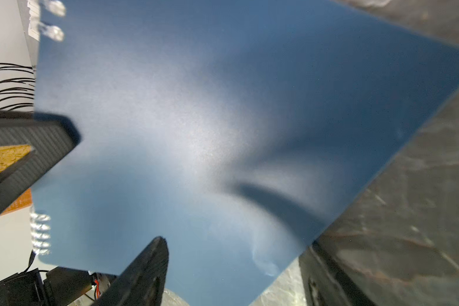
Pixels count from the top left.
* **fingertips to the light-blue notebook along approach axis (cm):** 1.5
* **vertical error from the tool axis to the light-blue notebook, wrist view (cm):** 6.4 up
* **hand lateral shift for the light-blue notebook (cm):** 0.3 right
